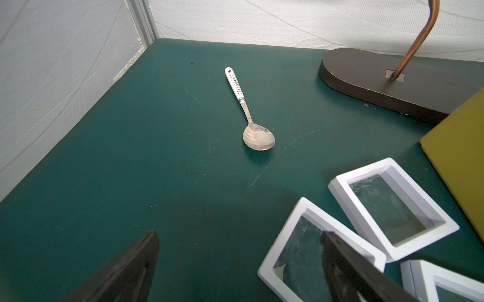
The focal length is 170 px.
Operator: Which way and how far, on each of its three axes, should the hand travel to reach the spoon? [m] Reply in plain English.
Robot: That's 0.021 metres to the right, 0.009 metres up and 0.115 metres forward.
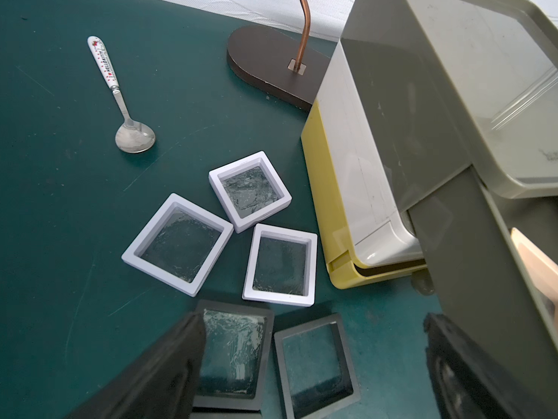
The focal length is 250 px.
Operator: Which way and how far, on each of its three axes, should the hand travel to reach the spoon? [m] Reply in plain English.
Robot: That's 0.190 metres to the left, 0.011 metres up and 0.197 metres forward.
